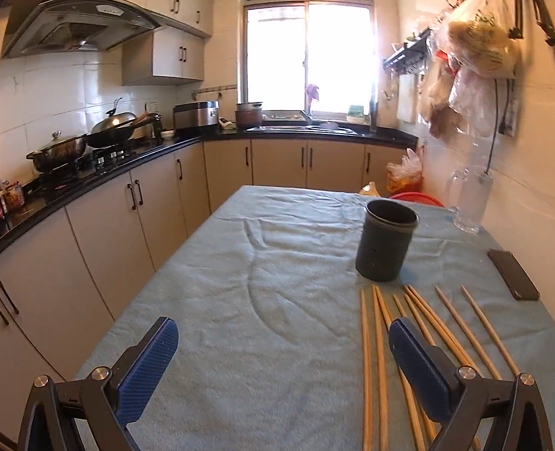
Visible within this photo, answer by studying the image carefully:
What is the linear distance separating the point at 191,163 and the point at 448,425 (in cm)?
167.1

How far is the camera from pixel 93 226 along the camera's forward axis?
78.7cm

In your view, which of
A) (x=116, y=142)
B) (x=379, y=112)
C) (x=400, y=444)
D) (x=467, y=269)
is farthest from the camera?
(x=379, y=112)

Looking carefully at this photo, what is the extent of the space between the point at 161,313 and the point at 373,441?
279 mm

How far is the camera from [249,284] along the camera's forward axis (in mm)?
340

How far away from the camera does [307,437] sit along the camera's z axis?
0.151 metres

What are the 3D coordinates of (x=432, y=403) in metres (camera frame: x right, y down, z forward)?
(0.052, 0.058, 0.055)

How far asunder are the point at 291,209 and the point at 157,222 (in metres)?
0.951

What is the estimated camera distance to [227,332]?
262 mm

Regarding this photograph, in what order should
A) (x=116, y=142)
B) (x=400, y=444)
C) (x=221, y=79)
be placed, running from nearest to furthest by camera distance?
1. (x=400, y=444)
2. (x=116, y=142)
3. (x=221, y=79)

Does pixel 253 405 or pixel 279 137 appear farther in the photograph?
pixel 279 137

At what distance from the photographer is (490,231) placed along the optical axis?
603 millimetres

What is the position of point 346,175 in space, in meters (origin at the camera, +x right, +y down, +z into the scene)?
(0.442, -0.331, 1.551)

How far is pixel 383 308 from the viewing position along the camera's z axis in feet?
0.938

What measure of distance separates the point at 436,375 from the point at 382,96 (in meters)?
2.093

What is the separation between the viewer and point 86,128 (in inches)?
43.49

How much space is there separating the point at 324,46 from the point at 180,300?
2.210 meters

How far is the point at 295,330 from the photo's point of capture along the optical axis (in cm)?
26.6

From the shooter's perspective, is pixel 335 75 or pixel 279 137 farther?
pixel 335 75

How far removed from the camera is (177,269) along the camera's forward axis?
36.2cm

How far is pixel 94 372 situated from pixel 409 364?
0.121 m

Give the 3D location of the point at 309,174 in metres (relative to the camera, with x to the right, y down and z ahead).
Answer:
(0.207, -0.334, 1.603)

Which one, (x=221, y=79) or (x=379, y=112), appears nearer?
(x=379, y=112)
